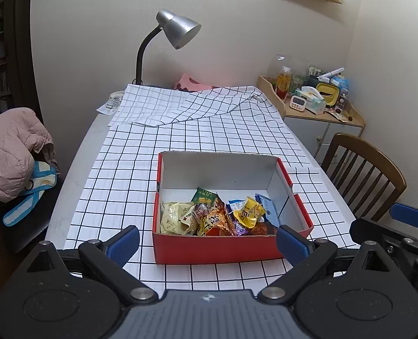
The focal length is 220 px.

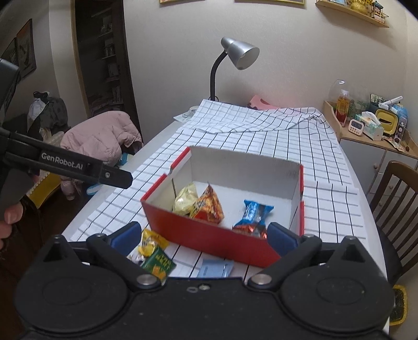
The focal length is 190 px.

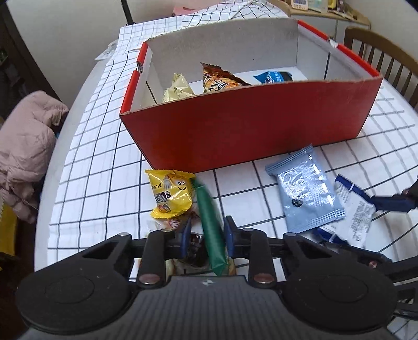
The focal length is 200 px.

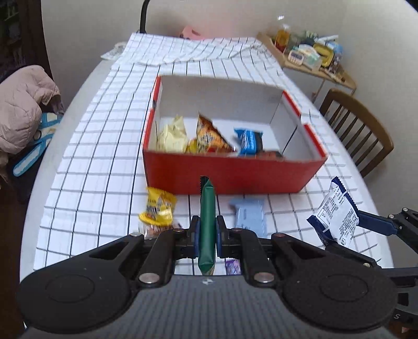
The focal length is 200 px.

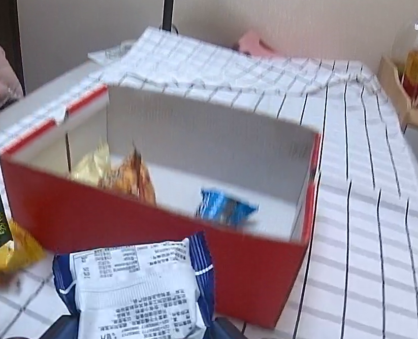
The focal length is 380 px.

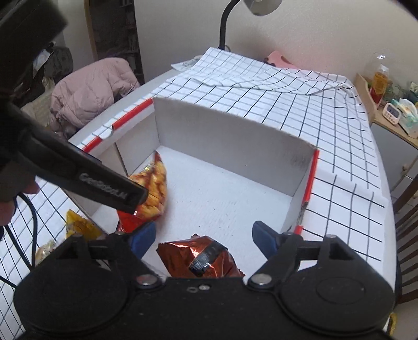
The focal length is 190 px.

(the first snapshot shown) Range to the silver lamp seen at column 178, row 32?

~0.701 m

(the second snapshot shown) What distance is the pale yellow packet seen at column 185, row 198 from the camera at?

~0.425 m

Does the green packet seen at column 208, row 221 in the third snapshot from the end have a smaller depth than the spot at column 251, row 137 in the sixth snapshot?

yes

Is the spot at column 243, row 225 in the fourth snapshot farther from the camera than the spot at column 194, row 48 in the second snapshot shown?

no

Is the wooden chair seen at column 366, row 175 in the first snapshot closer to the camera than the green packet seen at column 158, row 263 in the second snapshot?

no

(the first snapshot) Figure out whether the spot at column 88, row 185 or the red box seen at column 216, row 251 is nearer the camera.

the red box seen at column 216, row 251

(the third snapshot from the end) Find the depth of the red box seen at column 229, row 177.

~0.281 m

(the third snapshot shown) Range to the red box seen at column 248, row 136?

~0.186 m

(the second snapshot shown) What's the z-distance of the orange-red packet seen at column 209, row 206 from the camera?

~0.365 m

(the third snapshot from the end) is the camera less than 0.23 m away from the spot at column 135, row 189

no

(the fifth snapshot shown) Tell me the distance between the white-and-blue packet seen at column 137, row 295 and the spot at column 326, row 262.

~0.314 m

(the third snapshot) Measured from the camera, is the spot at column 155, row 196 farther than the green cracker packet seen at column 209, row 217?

yes

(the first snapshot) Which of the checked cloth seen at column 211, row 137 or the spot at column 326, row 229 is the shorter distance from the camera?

the spot at column 326, row 229

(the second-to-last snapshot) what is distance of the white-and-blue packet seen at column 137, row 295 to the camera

~0.139 m

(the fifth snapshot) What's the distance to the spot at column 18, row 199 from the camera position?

~0.327 m

